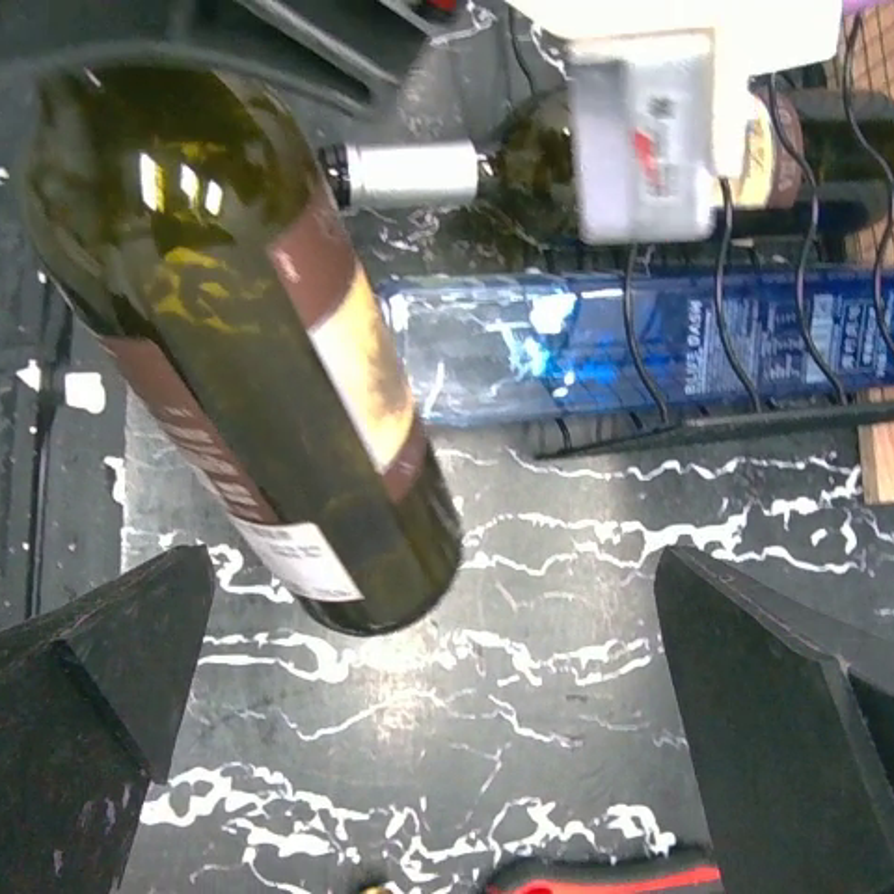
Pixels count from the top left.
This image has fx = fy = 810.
What lateral offset separates the blue bottle from the gripper's fingertips? Tell me briefly.
=> Measured left/right from the fingertips, the blue bottle sits 3.2 cm right.
